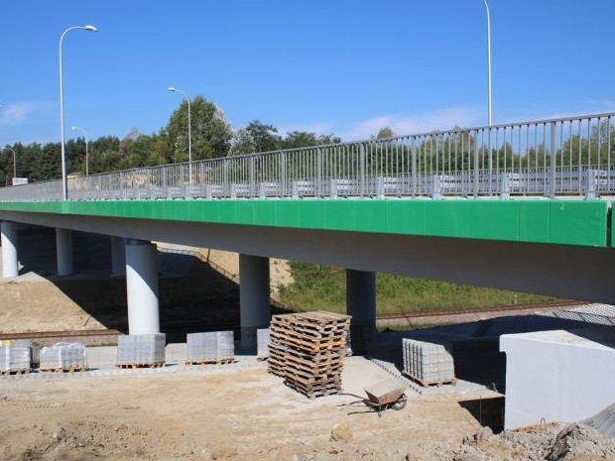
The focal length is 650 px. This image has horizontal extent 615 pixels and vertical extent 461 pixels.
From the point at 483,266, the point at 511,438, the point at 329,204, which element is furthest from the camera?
the point at 329,204

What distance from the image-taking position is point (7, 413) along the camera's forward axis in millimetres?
14726

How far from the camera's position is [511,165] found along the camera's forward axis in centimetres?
1069

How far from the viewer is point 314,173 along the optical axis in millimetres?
14747

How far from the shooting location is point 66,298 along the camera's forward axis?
38.5 metres

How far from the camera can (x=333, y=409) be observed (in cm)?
1488

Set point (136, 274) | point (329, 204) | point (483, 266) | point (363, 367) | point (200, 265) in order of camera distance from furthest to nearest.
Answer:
point (200, 265), point (136, 274), point (363, 367), point (329, 204), point (483, 266)

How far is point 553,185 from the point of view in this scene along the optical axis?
9.67 meters

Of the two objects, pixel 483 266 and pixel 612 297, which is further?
pixel 483 266

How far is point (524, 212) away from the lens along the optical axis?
972 cm

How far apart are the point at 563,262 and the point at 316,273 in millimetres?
33037

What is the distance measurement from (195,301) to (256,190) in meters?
22.8

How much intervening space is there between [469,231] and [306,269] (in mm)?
32943

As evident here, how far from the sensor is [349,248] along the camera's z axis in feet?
47.8

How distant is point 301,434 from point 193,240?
9.63 m

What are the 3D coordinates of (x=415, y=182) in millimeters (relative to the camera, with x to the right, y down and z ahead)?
(1997, -884, 12040)

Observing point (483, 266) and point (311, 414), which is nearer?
point (483, 266)

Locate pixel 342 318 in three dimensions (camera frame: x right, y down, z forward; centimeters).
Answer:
(90, 227, 1668)

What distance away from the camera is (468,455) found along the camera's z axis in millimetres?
9026

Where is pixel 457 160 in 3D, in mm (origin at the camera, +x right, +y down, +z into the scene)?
(2703, -1267, 11673)

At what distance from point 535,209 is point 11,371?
52.7ft

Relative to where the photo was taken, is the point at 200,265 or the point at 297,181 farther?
the point at 200,265

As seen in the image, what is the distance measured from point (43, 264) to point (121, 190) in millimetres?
30386
